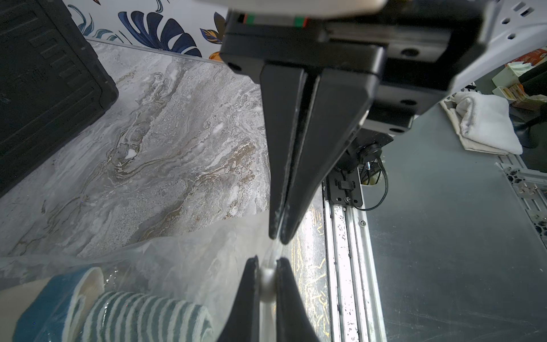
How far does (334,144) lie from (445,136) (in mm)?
649

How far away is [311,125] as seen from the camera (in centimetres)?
8.5

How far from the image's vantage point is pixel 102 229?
12.39 inches

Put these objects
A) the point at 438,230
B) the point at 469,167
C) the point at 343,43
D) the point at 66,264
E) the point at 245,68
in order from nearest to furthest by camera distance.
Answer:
the point at 343,43, the point at 245,68, the point at 66,264, the point at 438,230, the point at 469,167

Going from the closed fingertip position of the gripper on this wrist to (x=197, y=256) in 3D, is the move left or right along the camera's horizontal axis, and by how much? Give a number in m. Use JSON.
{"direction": "left", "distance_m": 0.121}

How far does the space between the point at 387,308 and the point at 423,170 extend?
0.314 metres

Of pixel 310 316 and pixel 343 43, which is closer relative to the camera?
pixel 343 43

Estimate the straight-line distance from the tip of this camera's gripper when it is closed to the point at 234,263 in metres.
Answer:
0.258

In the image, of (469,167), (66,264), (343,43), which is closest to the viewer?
(343,43)

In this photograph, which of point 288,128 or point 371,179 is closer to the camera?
point 288,128

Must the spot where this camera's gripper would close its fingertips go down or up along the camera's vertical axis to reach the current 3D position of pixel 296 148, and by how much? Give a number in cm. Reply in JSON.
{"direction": "up", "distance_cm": 5.7}

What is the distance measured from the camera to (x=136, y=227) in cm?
32.3

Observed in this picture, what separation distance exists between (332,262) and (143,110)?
0.491 m

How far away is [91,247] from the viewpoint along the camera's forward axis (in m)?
0.302

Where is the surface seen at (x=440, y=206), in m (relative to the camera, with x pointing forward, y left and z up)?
(0.431, -0.385, -0.091)

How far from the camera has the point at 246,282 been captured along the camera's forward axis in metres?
0.076

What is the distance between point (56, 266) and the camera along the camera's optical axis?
28.5 cm

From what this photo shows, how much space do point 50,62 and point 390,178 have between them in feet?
2.091

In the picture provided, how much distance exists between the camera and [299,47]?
0.080m

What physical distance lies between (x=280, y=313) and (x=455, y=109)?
77.6 centimetres

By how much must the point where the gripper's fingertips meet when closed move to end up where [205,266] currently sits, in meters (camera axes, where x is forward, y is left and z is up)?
(0.218, 0.107, -0.108)

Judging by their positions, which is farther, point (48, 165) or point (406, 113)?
point (48, 165)

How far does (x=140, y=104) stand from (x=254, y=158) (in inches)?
11.12

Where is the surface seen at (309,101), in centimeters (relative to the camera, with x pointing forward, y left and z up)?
(9.0, -1.8, 2.7)

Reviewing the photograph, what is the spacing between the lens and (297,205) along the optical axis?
0.313 feet

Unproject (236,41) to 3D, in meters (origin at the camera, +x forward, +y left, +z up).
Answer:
(0.088, 0.015, 0.052)

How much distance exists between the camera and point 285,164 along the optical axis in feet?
0.303
